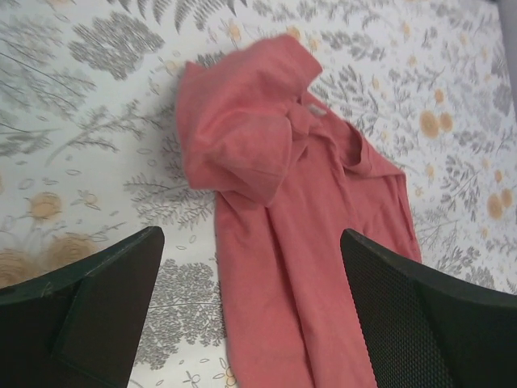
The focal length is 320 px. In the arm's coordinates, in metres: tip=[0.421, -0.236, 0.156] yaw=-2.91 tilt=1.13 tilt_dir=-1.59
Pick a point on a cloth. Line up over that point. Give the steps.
Cloth: at (262, 145)
Where the gripper would land: (176, 244)
Offset right in the image ≈ 0.026 m
Offset up in the image ≈ 0.060 m
Image right, in the arm's axes = (cos(yaw), sin(yaw)) = (cos(-2.91), sin(-2.91)) = (-0.973, -0.230)
Image up, in the arm's axes = (-sin(yaw), cos(yaw)) = (0.230, -0.973)
Move = offset right * image right + offset up * image up = 0.026 * (-0.973, -0.230) + 0.060 * (0.230, -0.973) = (-0.011, -0.064) m
Goal = tip + move = (0.421, -0.236) + (-0.011, -0.064) = (0.410, -0.300) m
Length of the move = sqrt((-0.011)^2 + (-0.064)^2) = 0.065 m
Already lined up (within 0.02 m)? 0.065 >= 0.02, so no
